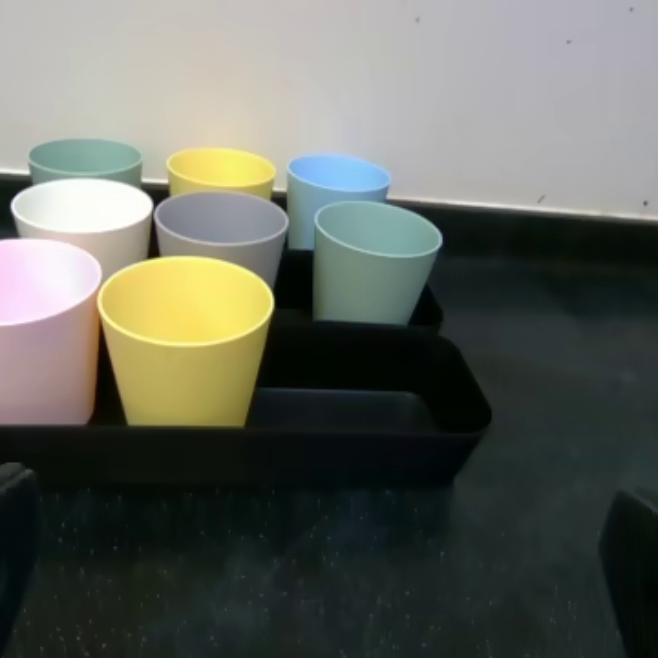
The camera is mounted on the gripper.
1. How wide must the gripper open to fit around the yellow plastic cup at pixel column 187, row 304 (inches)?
2.7
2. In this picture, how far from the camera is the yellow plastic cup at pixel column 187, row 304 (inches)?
12.4
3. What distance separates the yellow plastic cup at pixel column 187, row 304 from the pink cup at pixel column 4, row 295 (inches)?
3.6
